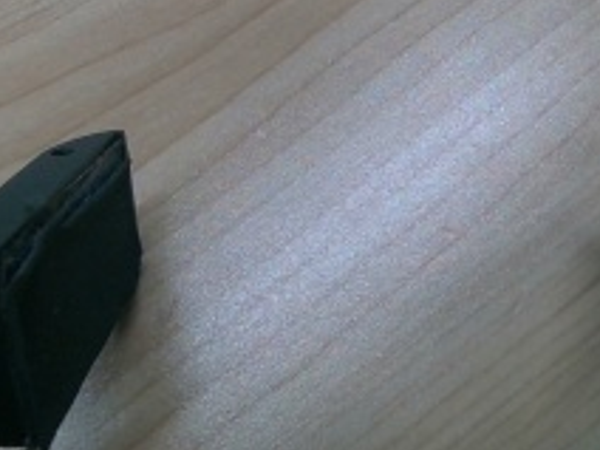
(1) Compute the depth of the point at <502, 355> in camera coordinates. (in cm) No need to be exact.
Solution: 10
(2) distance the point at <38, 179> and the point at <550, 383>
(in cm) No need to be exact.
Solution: 8
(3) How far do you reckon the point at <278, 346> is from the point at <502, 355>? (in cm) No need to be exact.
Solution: 4
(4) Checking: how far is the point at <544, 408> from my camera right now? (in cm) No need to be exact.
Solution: 10
